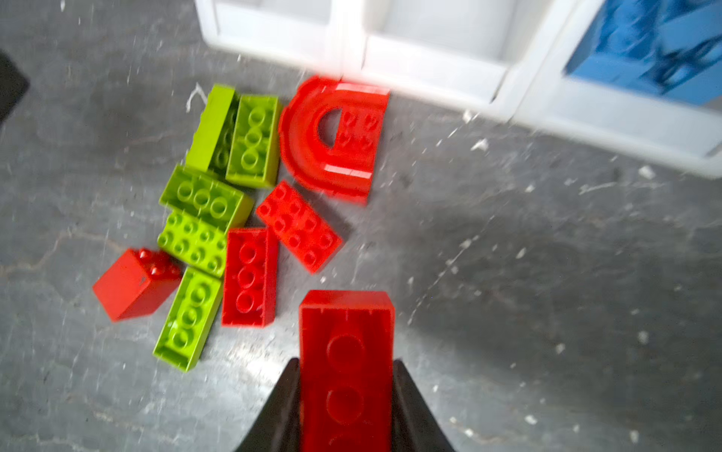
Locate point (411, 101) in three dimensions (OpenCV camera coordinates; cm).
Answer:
(5.3, -9.5, 20.7)

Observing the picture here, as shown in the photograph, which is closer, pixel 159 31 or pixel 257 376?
pixel 257 376

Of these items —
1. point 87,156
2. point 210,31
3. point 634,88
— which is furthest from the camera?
point 87,156

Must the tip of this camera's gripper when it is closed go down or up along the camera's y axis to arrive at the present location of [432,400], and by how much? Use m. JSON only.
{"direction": "down", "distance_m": 0.061}

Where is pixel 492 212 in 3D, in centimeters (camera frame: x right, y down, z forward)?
(10.8, -0.9, 18.6)

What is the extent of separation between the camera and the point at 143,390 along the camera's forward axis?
200 mm

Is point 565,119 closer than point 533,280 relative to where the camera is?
Yes

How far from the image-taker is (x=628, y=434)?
0.515 feet

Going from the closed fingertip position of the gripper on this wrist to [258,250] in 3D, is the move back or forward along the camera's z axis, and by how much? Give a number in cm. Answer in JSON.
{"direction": "forward", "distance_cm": 9.2}

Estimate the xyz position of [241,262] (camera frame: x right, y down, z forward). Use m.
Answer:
(-0.080, 0.026, 0.193)

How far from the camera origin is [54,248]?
0.757ft

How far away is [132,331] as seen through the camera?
0.687 ft

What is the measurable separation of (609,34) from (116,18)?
0.419 metres

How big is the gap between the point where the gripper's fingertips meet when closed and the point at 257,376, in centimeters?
13.1

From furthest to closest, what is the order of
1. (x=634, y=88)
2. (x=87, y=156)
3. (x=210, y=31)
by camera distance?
1. (x=87, y=156)
2. (x=210, y=31)
3. (x=634, y=88)

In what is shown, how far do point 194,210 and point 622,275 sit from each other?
1.017 feet

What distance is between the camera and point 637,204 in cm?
17.5

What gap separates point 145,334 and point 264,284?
0.119 m

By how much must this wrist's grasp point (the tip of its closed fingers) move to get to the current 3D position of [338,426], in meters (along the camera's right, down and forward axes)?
(-0.001, 0.007, -0.016)

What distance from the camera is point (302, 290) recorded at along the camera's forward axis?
198 mm

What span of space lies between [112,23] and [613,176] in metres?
0.469

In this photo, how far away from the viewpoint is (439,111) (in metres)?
0.203

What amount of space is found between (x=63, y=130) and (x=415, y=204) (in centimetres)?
34.4

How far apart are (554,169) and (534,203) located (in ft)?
0.093

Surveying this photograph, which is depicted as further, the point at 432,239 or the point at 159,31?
the point at 159,31

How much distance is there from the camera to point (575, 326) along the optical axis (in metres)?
0.169

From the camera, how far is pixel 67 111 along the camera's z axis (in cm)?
25.2
